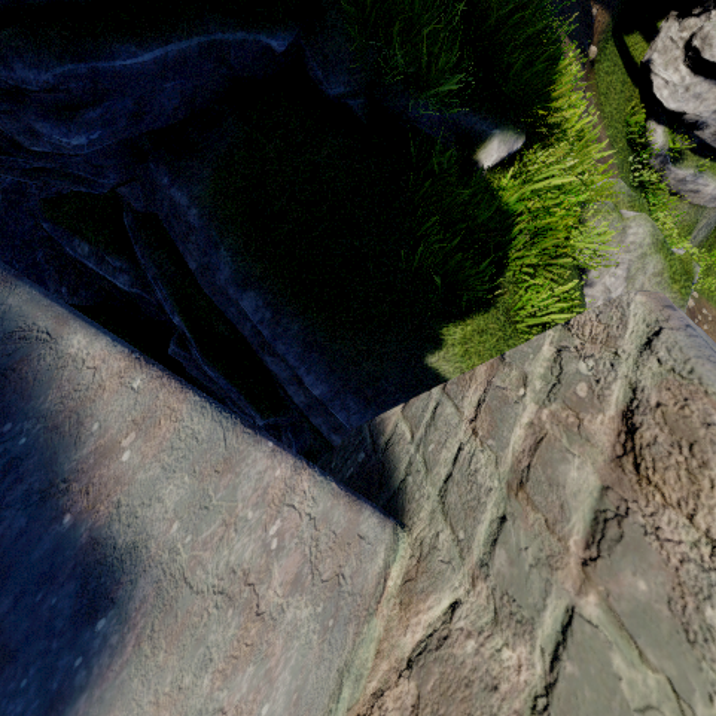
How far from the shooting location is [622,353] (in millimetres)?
927

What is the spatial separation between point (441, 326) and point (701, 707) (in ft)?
16.5

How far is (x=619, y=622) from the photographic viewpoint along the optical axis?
60cm

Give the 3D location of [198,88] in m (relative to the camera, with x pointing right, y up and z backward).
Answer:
(-1.65, 2.73, -5.07)

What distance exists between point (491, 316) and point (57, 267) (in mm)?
8467

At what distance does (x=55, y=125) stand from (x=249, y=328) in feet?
8.42

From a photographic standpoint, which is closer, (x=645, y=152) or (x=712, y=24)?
(x=712, y=24)

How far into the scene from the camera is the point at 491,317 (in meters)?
5.85

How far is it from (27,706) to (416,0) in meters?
6.23

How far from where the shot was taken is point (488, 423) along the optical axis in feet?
3.76

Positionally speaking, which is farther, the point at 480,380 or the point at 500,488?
the point at 480,380

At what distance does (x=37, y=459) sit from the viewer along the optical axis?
776 millimetres

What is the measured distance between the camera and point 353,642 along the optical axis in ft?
3.02

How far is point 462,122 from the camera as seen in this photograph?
18.6 feet

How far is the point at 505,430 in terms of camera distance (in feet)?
3.52

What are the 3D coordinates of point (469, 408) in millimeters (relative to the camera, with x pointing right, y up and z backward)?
(290, -141, -1268)

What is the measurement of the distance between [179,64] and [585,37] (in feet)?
38.5

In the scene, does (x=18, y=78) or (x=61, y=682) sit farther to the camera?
(x=18, y=78)

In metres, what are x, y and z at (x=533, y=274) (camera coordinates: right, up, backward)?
(2.30, 1.06, -6.62)

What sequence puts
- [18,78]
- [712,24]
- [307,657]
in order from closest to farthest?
[307,657] → [18,78] → [712,24]

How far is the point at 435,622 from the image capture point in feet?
2.81

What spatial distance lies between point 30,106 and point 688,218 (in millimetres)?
19957

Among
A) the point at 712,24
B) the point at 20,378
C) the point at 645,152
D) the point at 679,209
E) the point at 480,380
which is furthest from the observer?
the point at 679,209
